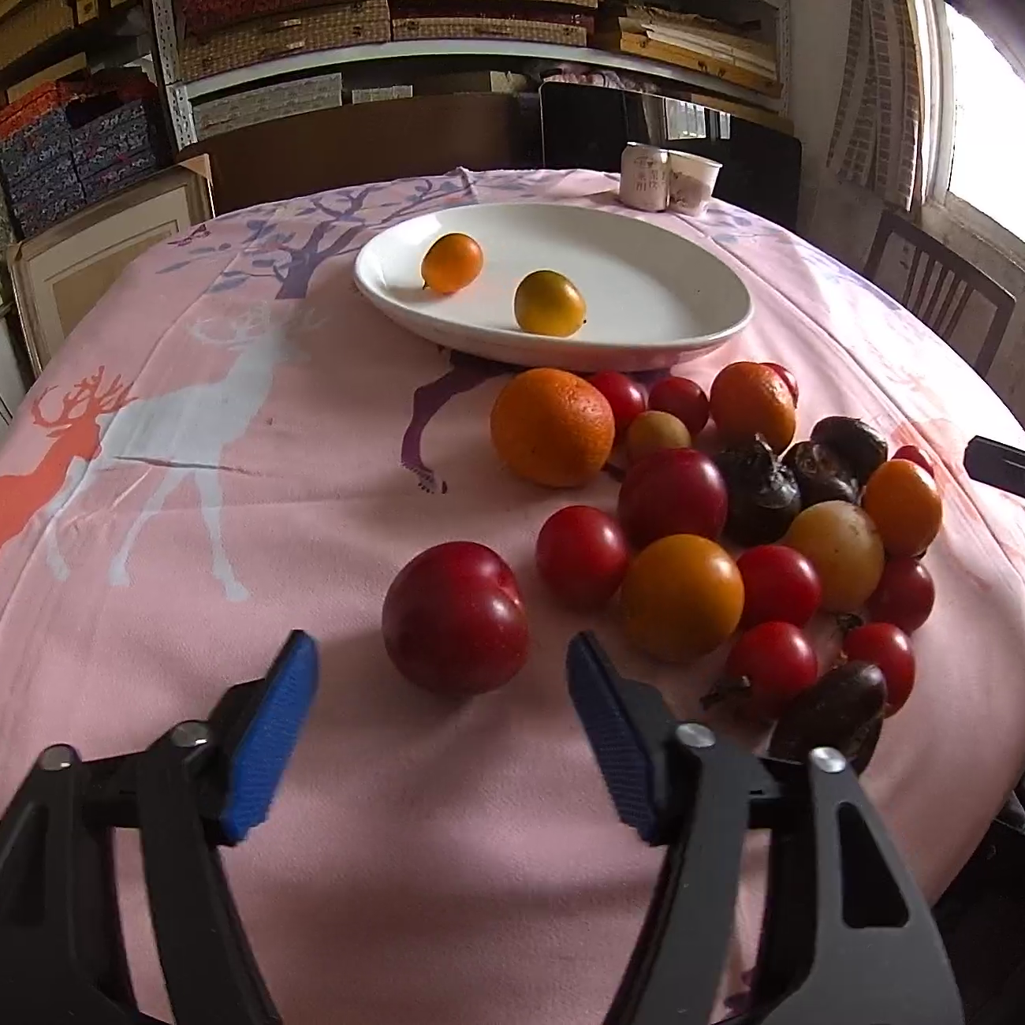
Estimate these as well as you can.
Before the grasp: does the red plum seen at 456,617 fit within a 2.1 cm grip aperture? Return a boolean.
False

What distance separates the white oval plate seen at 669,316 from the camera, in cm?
27.2 cm.

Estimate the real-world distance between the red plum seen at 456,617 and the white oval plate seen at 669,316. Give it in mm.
266 mm.

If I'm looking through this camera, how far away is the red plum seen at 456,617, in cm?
11.2 cm.

